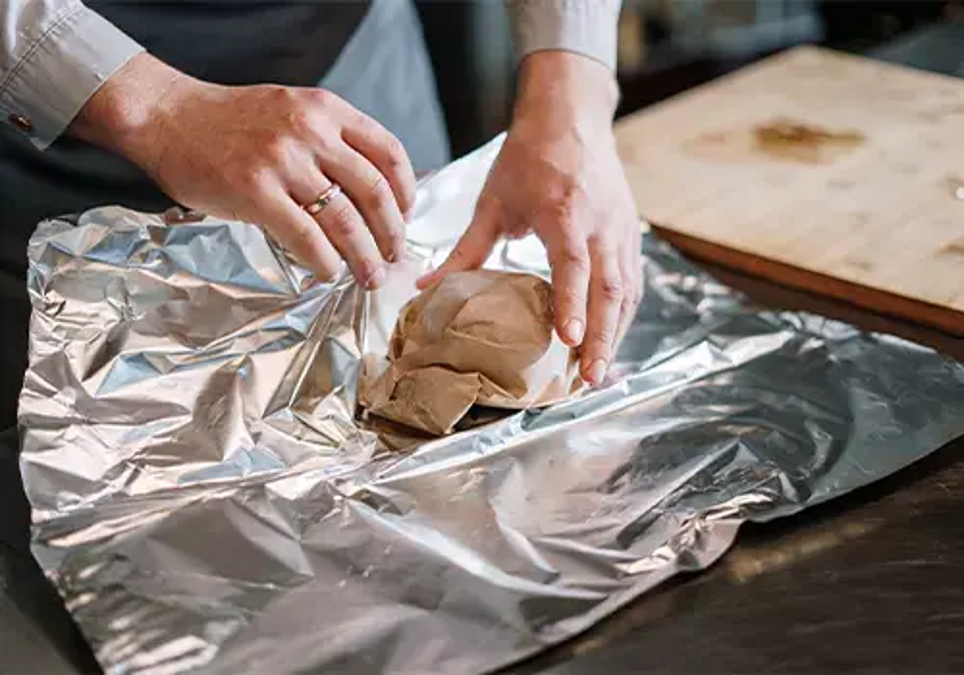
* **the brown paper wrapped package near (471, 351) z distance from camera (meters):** 1.083
